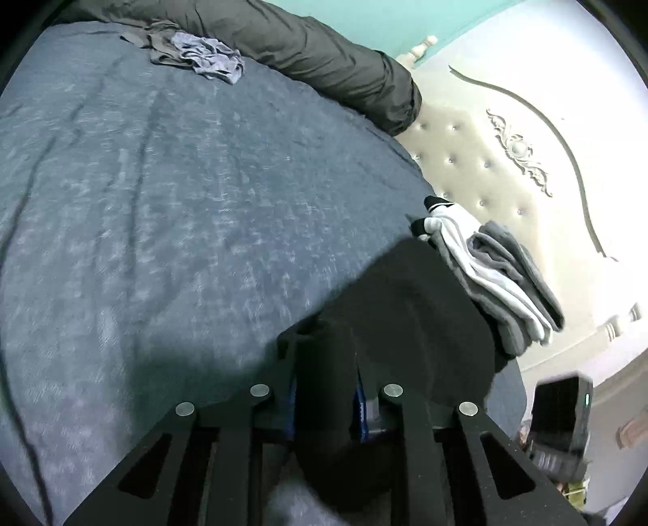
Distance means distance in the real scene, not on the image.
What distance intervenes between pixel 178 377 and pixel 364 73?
93.5 cm

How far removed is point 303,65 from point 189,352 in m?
0.795

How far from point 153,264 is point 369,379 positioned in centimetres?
15.4

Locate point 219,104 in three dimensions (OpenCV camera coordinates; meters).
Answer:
(-0.161, -0.261, 0.290)

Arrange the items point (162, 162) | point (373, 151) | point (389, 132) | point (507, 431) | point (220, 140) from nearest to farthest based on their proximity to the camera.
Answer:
point (162, 162) < point (220, 140) < point (507, 431) < point (373, 151) < point (389, 132)

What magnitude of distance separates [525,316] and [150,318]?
487mm

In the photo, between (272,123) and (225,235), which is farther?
(272,123)

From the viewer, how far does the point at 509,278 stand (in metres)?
0.359

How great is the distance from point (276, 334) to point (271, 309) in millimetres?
21

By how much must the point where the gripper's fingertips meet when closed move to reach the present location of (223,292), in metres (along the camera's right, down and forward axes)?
(-0.075, -0.022, 0.044)

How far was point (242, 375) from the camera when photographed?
0.155 m

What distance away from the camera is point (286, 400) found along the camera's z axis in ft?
0.241

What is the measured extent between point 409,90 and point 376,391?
1036mm

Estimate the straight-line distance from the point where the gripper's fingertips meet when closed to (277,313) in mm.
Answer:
79

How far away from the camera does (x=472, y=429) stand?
5.5cm

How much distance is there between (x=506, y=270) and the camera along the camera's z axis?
364 millimetres

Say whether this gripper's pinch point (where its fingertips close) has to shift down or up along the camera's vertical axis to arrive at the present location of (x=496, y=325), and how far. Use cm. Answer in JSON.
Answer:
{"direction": "down", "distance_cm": 5.8}

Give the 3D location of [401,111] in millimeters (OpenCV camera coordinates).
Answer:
(293, -625, 765)

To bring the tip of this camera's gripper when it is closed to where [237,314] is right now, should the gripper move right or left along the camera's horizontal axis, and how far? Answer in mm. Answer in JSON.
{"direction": "left", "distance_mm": 64}

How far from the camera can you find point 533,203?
0.567 m

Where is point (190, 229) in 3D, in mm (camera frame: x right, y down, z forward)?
(-108, -37, 177)

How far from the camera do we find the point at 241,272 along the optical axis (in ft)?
0.638

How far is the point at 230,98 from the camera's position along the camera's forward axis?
321mm

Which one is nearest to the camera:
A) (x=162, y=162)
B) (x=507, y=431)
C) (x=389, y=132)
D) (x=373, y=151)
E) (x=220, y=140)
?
(x=162, y=162)

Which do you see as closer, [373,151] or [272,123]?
[272,123]

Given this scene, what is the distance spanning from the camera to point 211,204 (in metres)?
0.203
